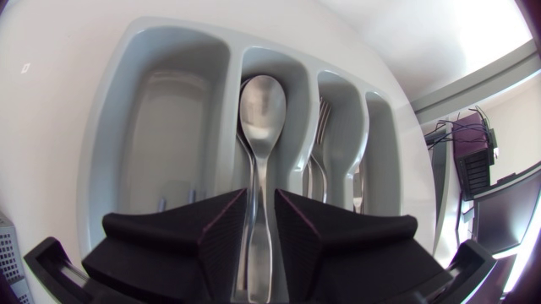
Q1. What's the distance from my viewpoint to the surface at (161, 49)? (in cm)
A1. Approx. 12.2cm.

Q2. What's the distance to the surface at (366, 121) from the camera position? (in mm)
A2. Approx. 167mm.

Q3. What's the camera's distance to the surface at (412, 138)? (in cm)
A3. Approx. 32.7cm.

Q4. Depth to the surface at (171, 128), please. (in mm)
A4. Approx. 148mm.

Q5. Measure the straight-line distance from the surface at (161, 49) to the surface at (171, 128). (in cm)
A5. Approx. 6.6cm.

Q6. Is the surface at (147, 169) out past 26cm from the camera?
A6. No.

